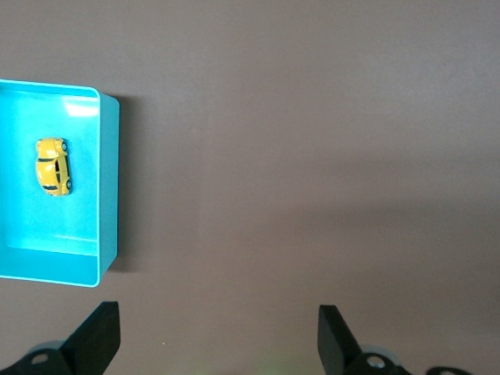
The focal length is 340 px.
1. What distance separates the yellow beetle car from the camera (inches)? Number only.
23.1
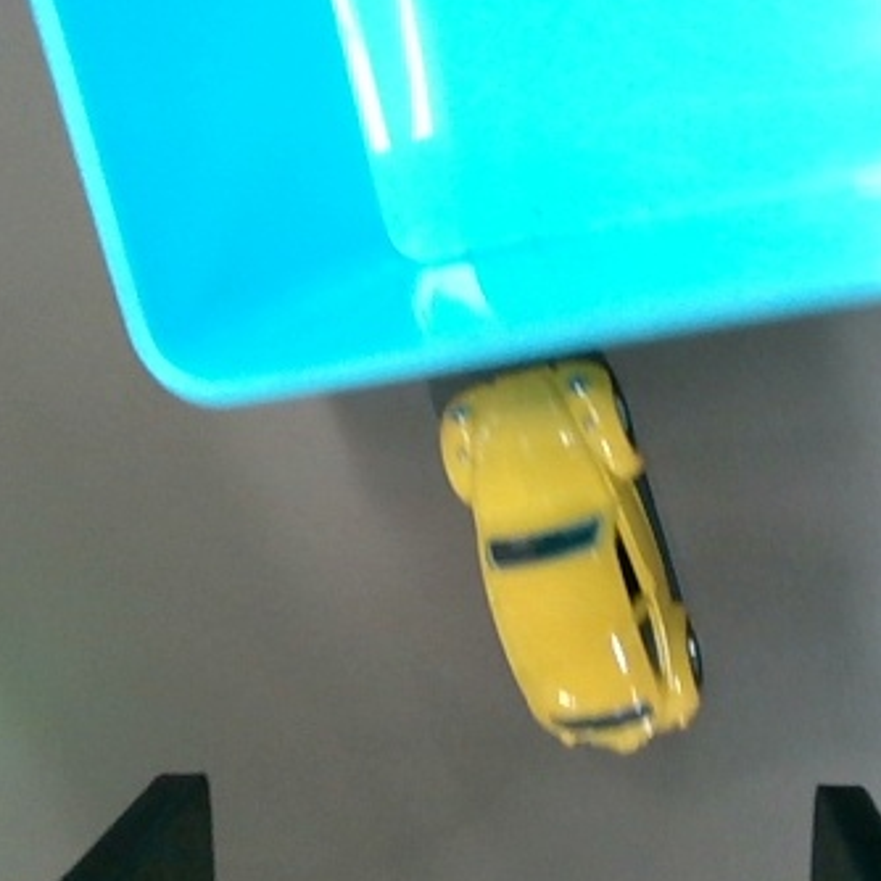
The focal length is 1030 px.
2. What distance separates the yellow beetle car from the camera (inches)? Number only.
9.8
